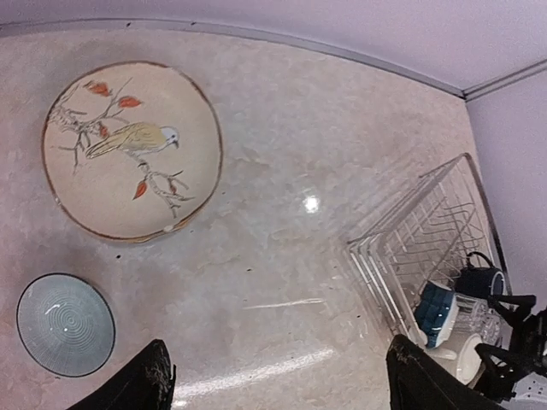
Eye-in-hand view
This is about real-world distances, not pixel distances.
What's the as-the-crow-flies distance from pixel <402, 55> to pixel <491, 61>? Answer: 26.6 centimetres
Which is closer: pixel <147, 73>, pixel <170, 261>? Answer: pixel <147, 73>
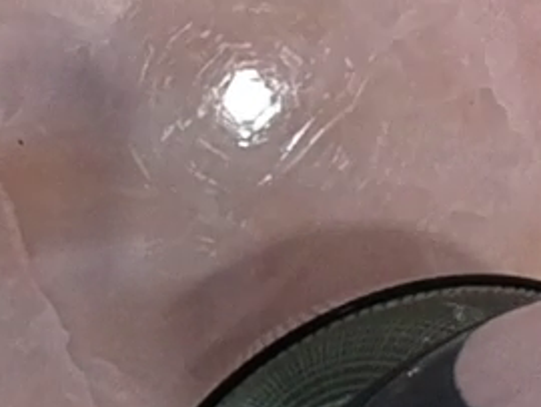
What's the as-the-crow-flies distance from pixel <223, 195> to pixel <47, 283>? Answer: 4.4 centimetres
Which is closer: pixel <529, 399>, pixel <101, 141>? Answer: pixel <529, 399>
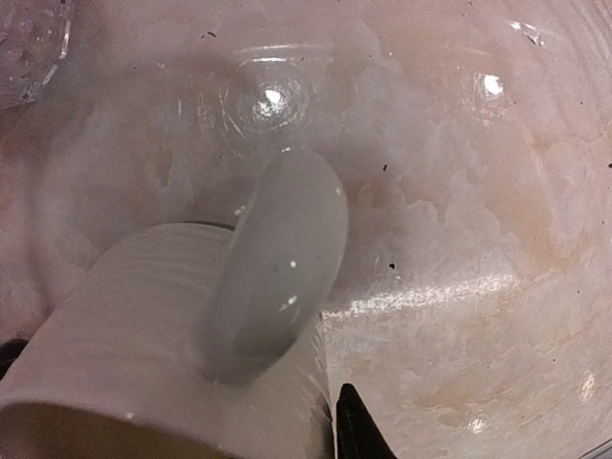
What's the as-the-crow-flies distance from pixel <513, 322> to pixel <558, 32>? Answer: 14.0 centimetres
